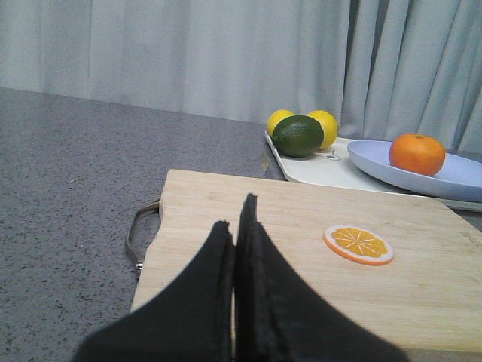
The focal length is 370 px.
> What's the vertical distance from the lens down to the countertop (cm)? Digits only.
16.4
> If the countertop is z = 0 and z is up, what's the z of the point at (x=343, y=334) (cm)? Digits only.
12.0
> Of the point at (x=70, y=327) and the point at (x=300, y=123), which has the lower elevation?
point at (x=70, y=327)
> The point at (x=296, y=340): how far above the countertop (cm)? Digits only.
12.0
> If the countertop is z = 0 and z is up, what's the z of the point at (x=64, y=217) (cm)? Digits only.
0.0
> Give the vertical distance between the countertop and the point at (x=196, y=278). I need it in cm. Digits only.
11.2
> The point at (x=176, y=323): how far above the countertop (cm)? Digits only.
11.7
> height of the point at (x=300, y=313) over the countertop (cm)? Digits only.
11.8
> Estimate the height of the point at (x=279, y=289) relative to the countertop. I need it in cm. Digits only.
11.5
